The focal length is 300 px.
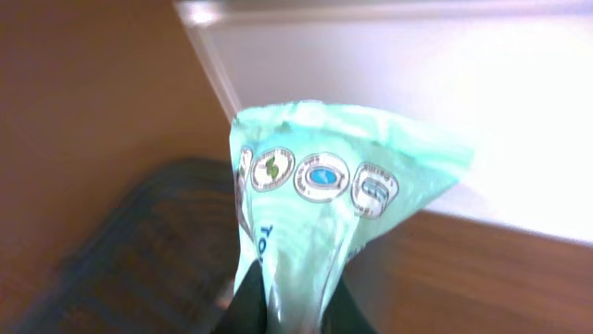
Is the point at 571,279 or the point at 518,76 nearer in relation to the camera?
the point at 518,76

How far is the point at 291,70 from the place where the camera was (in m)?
0.517

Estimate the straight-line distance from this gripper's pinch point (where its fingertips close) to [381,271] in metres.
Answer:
0.479

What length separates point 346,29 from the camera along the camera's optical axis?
16.87 inches

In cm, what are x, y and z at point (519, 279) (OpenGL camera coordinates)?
(35.1, -17.7, -47.1)

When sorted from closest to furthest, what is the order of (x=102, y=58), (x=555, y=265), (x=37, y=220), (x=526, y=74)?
(x=526, y=74) → (x=37, y=220) → (x=102, y=58) → (x=555, y=265)

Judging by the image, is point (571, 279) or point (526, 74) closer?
point (526, 74)

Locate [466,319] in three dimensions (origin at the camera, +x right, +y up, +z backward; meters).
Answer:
(0.253, -0.228, -0.446)

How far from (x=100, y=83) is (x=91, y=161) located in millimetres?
115

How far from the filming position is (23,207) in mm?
385

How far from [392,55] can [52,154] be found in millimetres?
486

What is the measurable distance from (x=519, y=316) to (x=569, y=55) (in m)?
0.359

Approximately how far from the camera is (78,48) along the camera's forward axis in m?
0.407

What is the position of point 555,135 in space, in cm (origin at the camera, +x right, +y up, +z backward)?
(34.1, 4.2, -39.3)

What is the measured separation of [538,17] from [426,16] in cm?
11.4

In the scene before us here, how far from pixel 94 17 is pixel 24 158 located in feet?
0.694

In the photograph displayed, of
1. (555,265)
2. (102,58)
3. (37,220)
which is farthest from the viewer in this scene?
(555,265)

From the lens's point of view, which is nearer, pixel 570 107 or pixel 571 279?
pixel 570 107

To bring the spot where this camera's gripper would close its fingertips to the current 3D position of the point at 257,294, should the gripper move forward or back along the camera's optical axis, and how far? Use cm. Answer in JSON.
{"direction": "back", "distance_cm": 2.2}

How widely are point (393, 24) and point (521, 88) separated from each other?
0.593 ft

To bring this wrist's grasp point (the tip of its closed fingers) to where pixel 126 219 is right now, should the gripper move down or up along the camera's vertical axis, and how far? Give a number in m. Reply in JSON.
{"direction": "down", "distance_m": 0.049}

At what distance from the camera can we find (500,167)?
1.503 feet

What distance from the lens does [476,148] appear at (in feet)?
1.502

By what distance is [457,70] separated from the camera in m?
0.398

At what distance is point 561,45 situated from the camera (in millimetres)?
330

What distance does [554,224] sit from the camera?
483mm

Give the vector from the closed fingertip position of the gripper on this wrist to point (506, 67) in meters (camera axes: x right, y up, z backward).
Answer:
(0.259, 0.158, -0.273)
